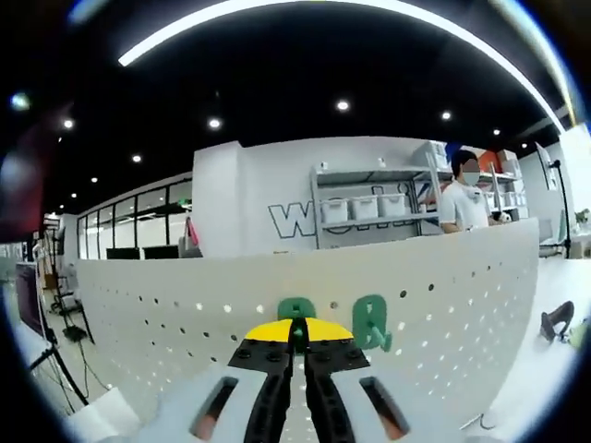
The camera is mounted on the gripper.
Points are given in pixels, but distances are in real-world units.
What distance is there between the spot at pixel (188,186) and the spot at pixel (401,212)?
3.45 meters
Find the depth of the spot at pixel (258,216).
2.60 meters
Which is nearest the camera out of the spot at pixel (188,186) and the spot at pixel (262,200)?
The spot at pixel (262,200)
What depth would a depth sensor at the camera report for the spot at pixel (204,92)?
1.83 meters
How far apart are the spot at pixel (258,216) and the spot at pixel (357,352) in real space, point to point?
2.60 meters
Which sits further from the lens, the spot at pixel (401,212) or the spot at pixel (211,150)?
The spot at pixel (211,150)
